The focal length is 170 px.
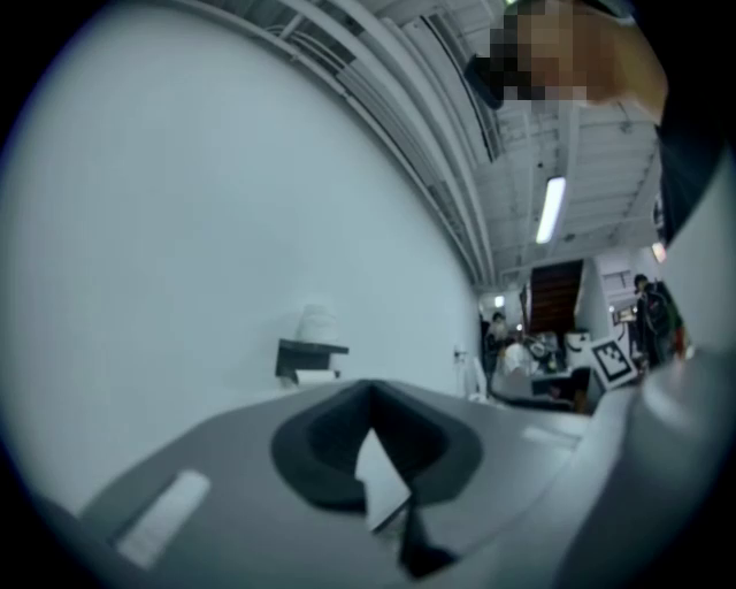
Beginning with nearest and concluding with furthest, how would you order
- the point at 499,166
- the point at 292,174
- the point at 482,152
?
the point at 292,174 < the point at 482,152 < the point at 499,166

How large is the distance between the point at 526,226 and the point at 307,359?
3257 millimetres

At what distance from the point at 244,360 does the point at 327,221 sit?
0.517m

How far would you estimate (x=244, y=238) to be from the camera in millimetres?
375

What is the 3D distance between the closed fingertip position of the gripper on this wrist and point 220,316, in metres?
0.393

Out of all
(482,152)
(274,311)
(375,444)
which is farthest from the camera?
(482,152)

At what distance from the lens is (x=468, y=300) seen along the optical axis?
286.9cm

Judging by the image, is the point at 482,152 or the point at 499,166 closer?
the point at 482,152

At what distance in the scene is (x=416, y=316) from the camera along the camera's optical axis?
1.065 metres

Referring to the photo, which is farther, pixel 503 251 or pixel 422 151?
pixel 503 251

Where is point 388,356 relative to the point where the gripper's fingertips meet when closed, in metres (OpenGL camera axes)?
(0.079, -0.231, -0.657)

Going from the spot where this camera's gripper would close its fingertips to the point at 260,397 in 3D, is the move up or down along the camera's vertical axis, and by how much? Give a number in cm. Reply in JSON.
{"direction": "down", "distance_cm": 19.7}

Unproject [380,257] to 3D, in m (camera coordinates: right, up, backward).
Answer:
(0.053, 0.182, -0.836)

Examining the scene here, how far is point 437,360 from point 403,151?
1.706 metres

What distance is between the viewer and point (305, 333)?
0.433 m

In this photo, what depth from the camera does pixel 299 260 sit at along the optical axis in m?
0.495

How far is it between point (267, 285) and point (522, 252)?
388.8 cm

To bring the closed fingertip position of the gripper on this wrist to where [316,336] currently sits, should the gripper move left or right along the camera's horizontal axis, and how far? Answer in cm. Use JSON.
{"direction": "left", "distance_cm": 13.9}

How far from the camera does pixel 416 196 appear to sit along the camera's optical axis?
1.506 m

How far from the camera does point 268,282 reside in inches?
16.29

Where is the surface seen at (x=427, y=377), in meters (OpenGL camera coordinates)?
(0.392, -0.567, -1.076)

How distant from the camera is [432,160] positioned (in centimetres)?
120.6

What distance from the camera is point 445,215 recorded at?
6.114 ft

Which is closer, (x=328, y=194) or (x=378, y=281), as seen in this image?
(x=328, y=194)

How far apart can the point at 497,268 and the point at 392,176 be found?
3477mm

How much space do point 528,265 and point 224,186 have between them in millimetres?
4509

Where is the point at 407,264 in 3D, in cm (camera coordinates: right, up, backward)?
(24.3, 19.2, -107.4)
